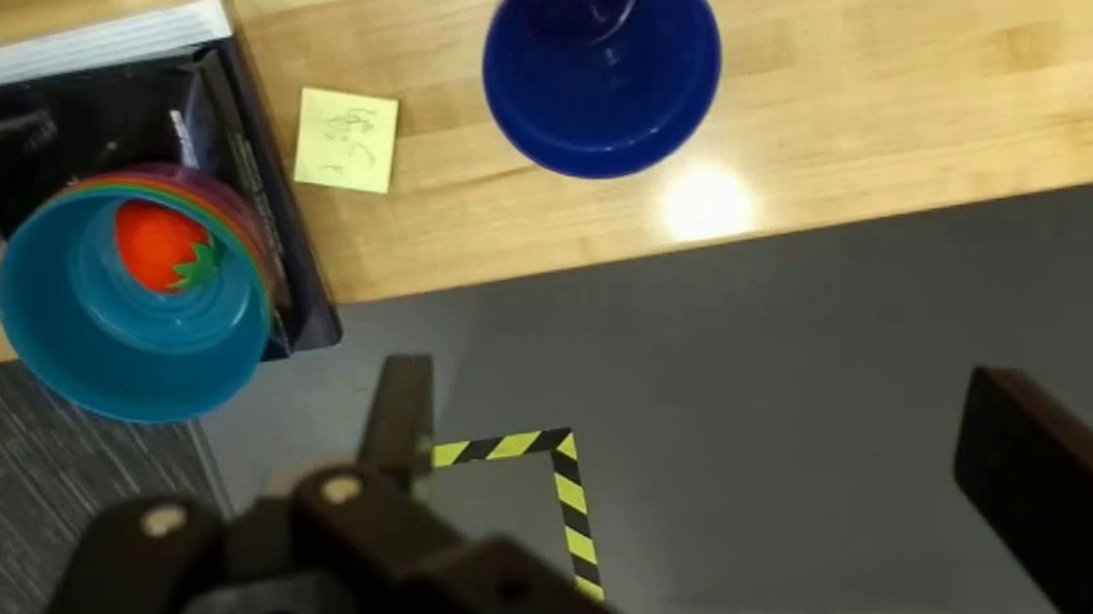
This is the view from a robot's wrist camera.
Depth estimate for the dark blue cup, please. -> 0.474 meters
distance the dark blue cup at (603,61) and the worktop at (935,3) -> 0.177 meters
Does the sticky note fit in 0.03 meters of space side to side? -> no
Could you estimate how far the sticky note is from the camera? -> 0.518 meters
